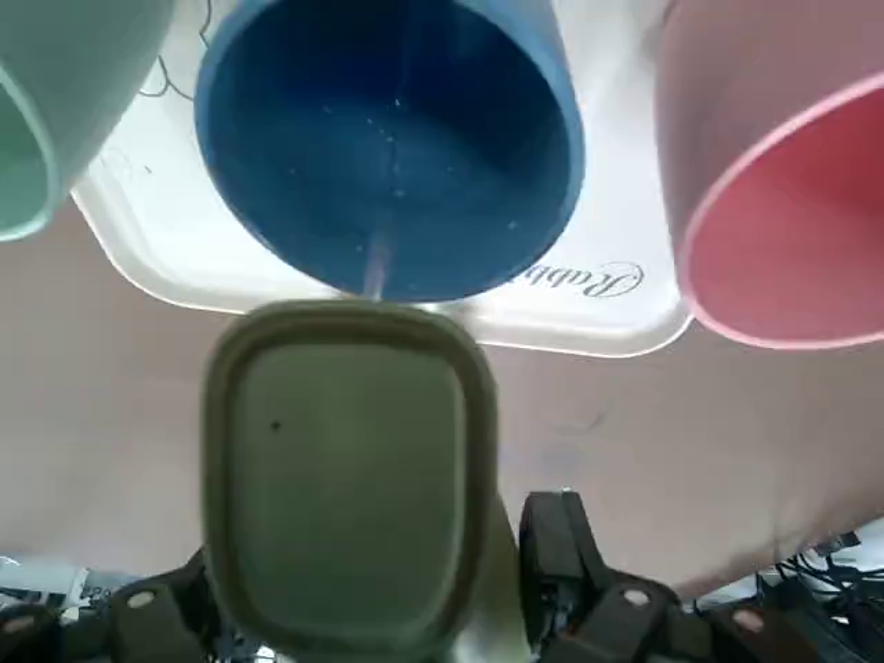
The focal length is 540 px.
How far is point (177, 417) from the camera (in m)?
0.45
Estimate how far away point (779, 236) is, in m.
0.16
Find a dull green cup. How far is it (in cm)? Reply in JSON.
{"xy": [55, 111], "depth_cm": 11.1}
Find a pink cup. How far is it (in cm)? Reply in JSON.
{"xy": [786, 181], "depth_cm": 16.8}
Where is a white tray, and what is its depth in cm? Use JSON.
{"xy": [580, 296], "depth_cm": 28.5}
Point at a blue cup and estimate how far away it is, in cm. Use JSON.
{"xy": [387, 137], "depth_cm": 16.8}
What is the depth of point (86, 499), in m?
0.65
